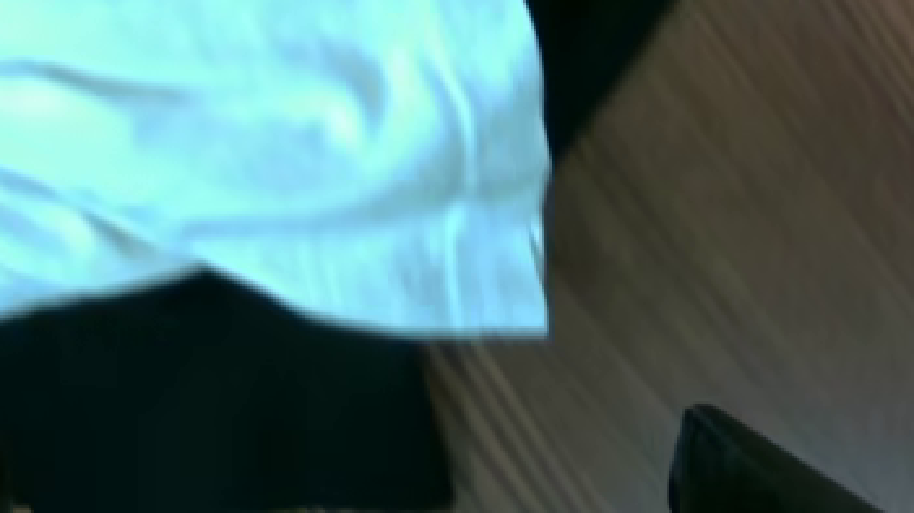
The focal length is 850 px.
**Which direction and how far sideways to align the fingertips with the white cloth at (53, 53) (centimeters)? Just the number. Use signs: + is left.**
5.4

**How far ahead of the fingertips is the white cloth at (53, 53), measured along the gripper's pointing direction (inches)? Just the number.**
3.1

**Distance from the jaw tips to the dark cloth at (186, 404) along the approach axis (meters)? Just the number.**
0.099

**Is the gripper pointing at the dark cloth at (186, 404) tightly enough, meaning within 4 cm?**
no

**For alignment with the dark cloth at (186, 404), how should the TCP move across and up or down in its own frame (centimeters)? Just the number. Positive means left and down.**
4.2, 8.6

